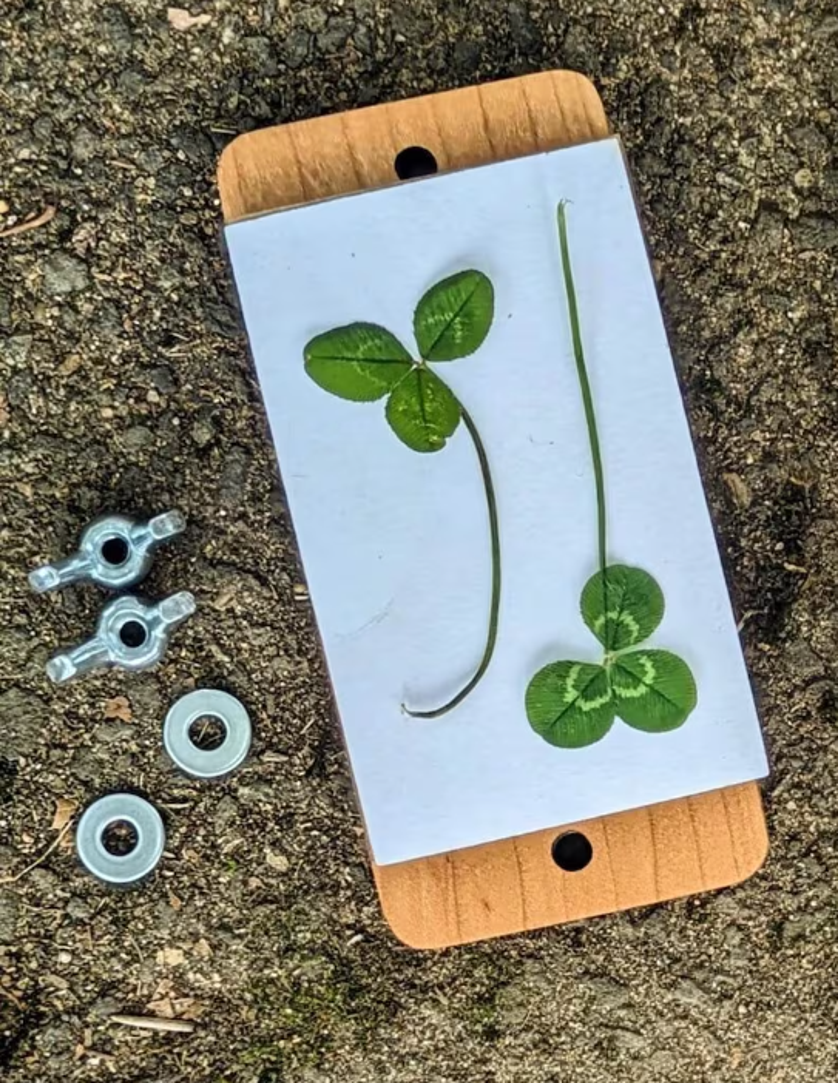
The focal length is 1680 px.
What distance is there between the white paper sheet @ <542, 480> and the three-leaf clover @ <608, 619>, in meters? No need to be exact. My estimate is 0.03 m.
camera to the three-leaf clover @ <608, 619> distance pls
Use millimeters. Somewhere near 288 mm.
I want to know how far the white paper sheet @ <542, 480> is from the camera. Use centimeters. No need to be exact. The white paper sheet @ <542, 480> sits about 29 cm away.
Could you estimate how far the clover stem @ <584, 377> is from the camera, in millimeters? The clover stem @ <584, 377> sits about 289 mm away.
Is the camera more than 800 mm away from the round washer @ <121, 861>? No.
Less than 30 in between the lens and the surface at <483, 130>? Yes.
